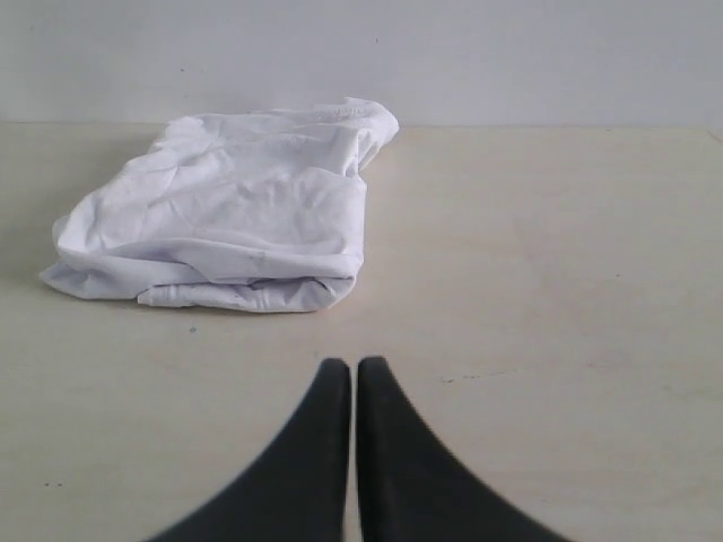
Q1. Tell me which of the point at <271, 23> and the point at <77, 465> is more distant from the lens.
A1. point at <271, 23>

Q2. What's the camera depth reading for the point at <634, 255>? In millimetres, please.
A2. 453

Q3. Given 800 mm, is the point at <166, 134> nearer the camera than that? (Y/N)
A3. Y

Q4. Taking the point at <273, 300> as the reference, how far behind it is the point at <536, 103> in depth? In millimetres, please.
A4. 240

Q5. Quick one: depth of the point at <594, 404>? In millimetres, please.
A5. 333

